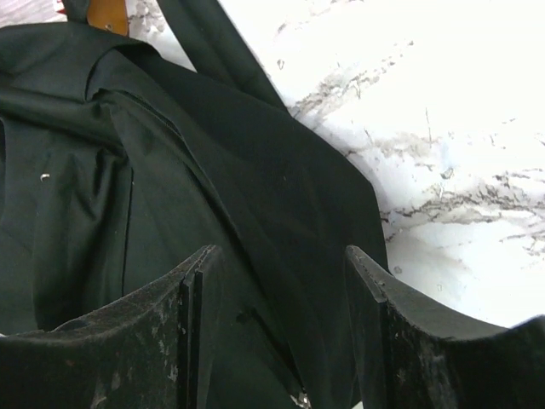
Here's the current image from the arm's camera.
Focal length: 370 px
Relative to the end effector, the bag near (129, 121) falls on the left.
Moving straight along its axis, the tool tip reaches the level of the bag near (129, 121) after 10.0 centimeters.
